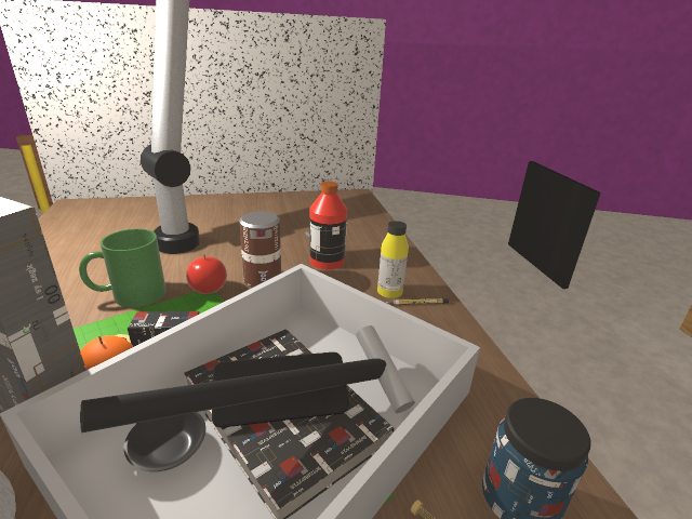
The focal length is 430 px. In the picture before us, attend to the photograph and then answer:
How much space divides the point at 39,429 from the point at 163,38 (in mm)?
597

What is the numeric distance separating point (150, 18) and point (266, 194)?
1.523ft

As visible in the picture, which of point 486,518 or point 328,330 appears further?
point 328,330

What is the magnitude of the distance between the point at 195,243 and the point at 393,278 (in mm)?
410

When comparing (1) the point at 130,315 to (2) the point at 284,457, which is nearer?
(2) the point at 284,457

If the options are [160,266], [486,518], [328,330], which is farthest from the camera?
[160,266]

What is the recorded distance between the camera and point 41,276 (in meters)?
0.402

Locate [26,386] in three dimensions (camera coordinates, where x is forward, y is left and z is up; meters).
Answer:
(0.418, 0.311, -0.124)

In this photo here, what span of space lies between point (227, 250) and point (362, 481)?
60.4 centimetres

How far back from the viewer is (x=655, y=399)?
165.9cm

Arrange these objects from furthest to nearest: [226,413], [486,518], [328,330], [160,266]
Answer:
1. [160,266]
2. [328,330]
3. [226,413]
4. [486,518]

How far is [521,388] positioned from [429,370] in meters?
0.122

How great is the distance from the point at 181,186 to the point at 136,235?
150 mm

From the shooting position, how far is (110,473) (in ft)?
1.412

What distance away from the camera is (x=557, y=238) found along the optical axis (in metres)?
2.367

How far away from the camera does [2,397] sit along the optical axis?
0.461m

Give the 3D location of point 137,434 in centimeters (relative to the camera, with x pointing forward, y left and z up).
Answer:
(45.6, 22.1, -18.5)

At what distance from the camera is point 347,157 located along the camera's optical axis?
3.870ft

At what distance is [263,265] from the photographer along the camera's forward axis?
71.9cm

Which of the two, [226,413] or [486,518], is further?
[226,413]

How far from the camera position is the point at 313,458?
42.9cm

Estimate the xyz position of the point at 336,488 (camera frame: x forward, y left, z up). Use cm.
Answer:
(42.7, 0.9, -22.7)

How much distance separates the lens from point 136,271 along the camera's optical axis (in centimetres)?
65.6
